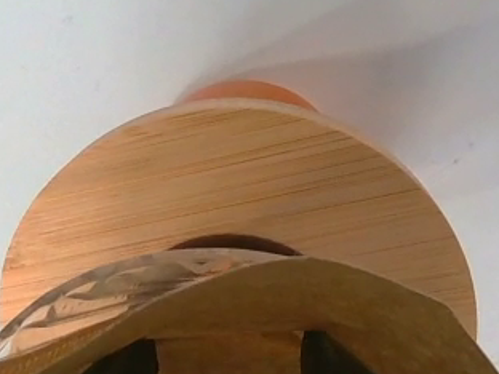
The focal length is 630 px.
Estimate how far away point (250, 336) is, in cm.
15.2
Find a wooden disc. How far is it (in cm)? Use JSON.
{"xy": [208, 167], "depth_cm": 13.6}
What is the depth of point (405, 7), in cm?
24.9
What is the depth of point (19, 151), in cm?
28.6
